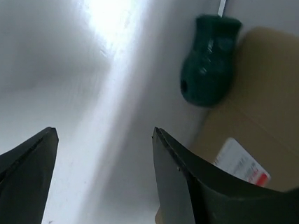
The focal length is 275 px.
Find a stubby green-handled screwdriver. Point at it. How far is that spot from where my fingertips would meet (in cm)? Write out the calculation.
Where the fingertips would meet: pixel (104, 133), depth ≈ 14.9 cm
Stubby green-handled screwdriver: pixel (208, 61), depth ≈ 17.5 cm
Forward = object depth - fingertip depth = 17.5 - 14.9 = 2.6 cm
Right of the fingertips ≈ 6.5 cm
Down from the fingertips ≈ -4.3 cm
Straight-line distance = sqrt(forward^2 + right^2 + down^2) = sqrt(2.6^2 + 6.5^2 + (-4.3)^2) = 8.2 cm
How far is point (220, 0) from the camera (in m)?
0.18
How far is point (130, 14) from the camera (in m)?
0.17
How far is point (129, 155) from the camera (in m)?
0.23
